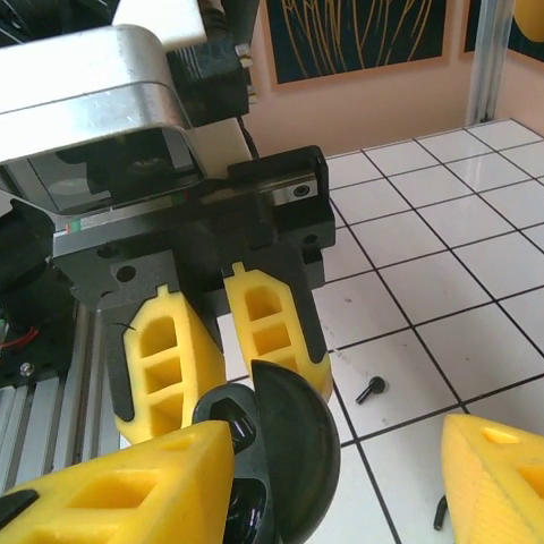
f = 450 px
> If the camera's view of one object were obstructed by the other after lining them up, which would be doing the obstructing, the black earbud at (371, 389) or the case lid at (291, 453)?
the case lid
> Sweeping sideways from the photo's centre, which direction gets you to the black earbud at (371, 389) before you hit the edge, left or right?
right
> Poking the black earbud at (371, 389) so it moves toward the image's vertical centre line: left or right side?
right
